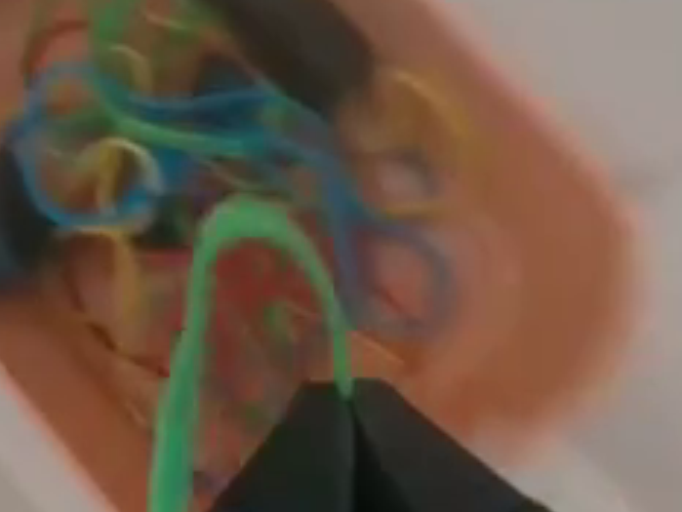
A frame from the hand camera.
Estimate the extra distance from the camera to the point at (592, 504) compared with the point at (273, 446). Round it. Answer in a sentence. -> The difference in camera distance, the point at (592, 504) minus the point at (273, 446), is 0.18 m.
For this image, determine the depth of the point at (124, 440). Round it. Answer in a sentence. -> Along the camera's viewing axis, the point at (124, 440) is 0.27 m out.
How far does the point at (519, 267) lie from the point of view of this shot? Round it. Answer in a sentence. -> The range from the camera to the point at (519, 267) is 0.28 m.
